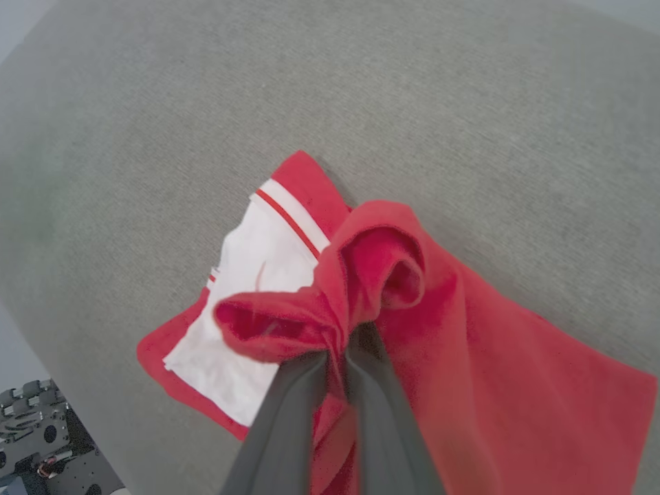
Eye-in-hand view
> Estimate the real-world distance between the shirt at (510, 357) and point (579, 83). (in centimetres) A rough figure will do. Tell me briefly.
My estimate is 19 cm.
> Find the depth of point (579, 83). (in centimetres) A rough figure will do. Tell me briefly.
22 cm or so.
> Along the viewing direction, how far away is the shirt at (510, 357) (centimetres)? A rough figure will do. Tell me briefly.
About 17 cm.
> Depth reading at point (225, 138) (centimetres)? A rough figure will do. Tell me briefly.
Somewhere near 26 cm.
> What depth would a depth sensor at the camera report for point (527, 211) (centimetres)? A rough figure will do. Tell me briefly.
About 20 cm from the camera.
